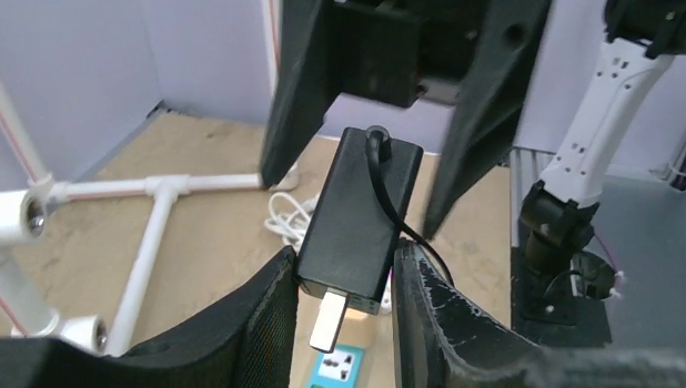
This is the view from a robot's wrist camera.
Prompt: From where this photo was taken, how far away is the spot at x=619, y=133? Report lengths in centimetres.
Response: 50.8 cm

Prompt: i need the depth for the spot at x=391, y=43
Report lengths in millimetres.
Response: 205 mm

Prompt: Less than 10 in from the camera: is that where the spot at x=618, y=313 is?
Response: no

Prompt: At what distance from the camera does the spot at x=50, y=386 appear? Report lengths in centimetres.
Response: 3.5 cm

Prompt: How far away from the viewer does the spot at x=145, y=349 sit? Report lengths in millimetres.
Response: 76 mm

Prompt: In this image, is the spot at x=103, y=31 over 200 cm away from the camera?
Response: no

